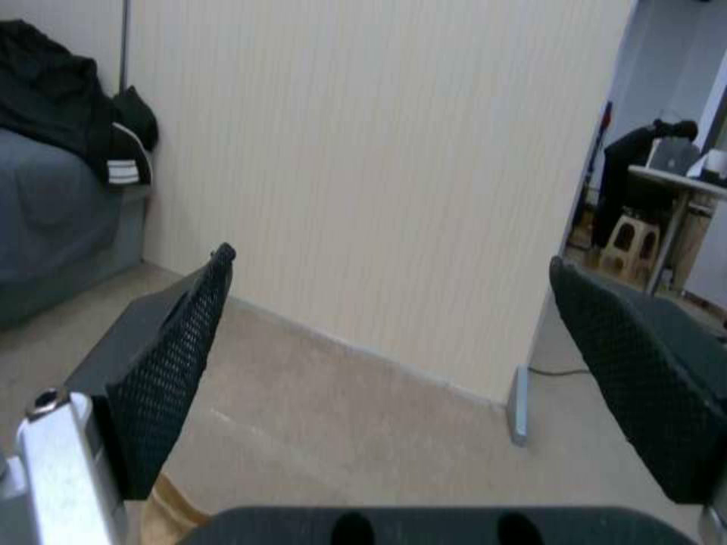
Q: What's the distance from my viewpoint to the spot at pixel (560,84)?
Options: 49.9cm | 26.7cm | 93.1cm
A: 93.1cm
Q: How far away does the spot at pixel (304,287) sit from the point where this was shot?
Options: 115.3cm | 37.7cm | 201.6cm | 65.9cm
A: 115.3cm
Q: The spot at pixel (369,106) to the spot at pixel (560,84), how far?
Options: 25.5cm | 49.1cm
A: 49.1cm
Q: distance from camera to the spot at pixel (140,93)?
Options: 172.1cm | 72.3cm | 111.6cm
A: 111.6cm
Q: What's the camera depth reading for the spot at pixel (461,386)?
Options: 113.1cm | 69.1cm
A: 113.1cm
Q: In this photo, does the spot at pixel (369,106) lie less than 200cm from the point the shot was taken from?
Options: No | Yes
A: Yes
